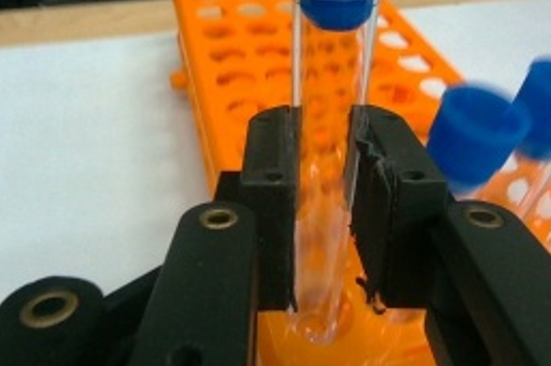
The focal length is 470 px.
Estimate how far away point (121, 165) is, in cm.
23.3
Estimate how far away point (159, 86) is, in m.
0.284
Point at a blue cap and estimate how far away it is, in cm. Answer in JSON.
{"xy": [481, 123], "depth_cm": 8.7}
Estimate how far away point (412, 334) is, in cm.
12.5
